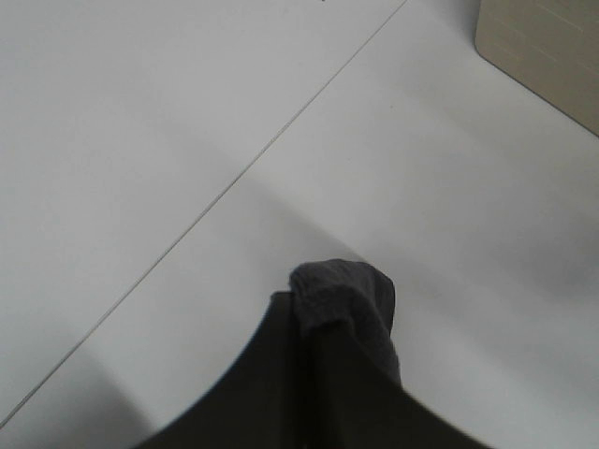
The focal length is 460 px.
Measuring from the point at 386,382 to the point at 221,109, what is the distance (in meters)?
0.557

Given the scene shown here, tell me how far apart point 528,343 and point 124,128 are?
531 millimetres

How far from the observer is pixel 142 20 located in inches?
27.03

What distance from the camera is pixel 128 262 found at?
538mm

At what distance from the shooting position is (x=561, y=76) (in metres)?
0.473

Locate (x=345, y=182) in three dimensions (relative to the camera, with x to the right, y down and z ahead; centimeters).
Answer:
(5.5, -2.5, 53.2)

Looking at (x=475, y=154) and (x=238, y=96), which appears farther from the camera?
(x=238, y=96)

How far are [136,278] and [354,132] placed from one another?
1.003 ft

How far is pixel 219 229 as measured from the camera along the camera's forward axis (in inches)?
21.10

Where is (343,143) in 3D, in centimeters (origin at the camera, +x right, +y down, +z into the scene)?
(5.5, -7.3, 55.3)

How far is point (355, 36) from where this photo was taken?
0.611m

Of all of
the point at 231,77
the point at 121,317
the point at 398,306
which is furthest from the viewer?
the point at 231,77

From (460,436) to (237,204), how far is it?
493 mm

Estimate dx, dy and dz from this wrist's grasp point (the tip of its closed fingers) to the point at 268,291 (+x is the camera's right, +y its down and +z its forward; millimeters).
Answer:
(-32, 62, 376)

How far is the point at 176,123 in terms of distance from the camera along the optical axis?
1.983 feet

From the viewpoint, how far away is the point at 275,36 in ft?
2.081

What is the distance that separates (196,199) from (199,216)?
2.3cm

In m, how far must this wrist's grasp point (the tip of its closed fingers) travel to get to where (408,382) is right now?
0.362

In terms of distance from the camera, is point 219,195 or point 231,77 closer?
point 219,195

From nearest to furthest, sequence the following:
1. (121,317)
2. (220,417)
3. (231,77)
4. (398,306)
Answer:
1. (220,417)
2. (398,306)
3. (121,317)
4. (231,77)

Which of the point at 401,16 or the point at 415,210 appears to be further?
the point at 401,16

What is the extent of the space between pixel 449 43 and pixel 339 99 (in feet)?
0.510

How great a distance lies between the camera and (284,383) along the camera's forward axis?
3.04 inches

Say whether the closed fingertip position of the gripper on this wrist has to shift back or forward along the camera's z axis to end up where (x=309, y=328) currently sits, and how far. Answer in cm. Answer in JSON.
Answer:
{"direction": "back", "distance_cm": 2.4}

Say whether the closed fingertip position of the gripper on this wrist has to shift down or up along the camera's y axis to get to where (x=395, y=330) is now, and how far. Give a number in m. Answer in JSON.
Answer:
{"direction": "down", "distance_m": 0.094}

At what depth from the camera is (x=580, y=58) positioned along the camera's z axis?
0.435 m

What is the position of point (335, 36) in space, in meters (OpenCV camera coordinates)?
(0.050, -0.224, 0.617)
